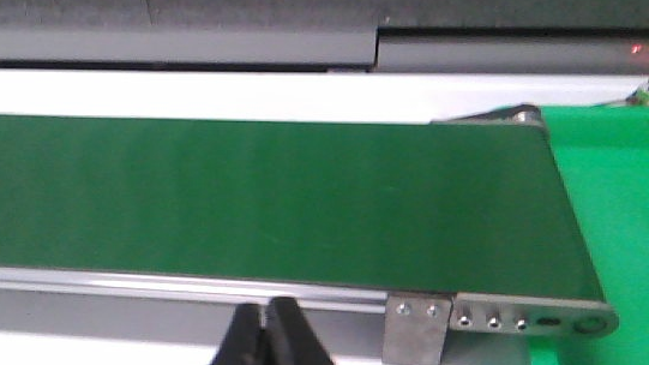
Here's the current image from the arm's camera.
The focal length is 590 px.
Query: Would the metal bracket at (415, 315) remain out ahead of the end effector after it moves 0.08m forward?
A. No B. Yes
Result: B.
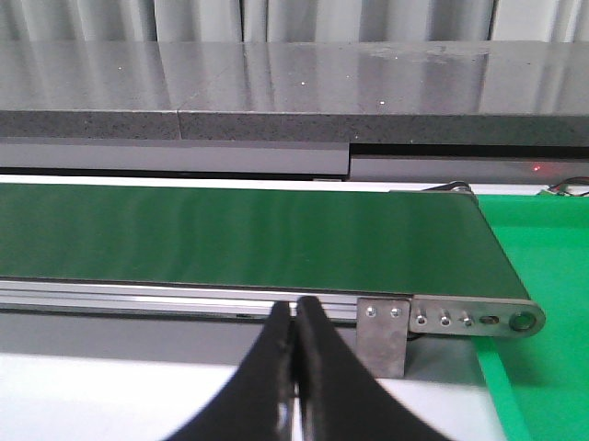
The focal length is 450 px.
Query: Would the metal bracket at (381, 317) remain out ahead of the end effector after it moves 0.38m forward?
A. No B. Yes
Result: A.
